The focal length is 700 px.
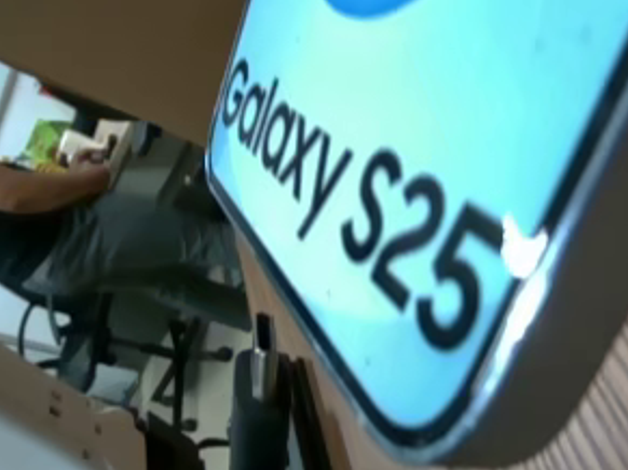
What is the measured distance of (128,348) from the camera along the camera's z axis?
8.070ft

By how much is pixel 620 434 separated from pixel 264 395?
0.28m

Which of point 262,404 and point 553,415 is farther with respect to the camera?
point 262,404

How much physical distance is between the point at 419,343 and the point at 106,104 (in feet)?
2.71

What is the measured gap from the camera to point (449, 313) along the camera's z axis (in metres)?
0.04

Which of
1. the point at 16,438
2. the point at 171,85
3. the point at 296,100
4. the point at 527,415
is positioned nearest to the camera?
the point at 527,415

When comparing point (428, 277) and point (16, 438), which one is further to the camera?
point (16, 438)

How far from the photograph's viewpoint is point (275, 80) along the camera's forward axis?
0.254 ft

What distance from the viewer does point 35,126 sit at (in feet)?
8.80

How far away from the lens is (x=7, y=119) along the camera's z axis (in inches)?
106.59

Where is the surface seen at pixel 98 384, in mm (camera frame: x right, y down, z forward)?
(-826, 573, 2595)

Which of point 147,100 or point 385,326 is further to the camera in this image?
point 147,100

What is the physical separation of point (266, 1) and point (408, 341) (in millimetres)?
57

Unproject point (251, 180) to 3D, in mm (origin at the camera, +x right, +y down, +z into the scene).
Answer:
(-7, -6, 78)

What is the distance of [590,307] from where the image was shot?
38 mm

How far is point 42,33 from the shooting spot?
75.1 cm

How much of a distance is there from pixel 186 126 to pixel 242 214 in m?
0.81

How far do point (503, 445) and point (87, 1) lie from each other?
79.6 cm

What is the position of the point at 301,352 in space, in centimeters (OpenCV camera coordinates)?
(-1.1, 9.6, 56.9)

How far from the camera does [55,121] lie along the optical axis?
2603mm

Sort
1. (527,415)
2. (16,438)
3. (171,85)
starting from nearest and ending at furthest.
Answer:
(527,415) → (16,438) → (171,85)

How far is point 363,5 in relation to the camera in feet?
0.20

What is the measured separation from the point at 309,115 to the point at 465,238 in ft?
0.09
